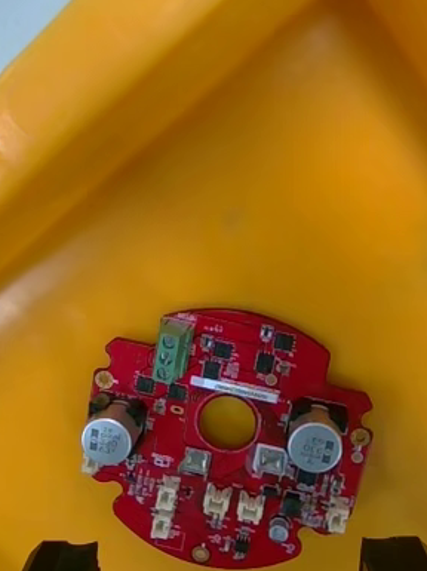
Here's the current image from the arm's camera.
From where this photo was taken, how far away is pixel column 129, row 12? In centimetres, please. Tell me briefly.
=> The depth of pixel column 129, row 12 is 9.4 cm.
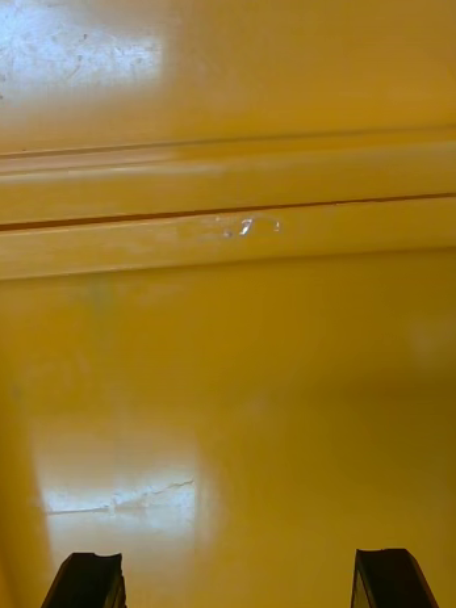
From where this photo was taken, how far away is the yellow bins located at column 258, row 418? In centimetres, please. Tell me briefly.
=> The depth of the yellow bins located at column 258, row 418 is 24.6 cm.
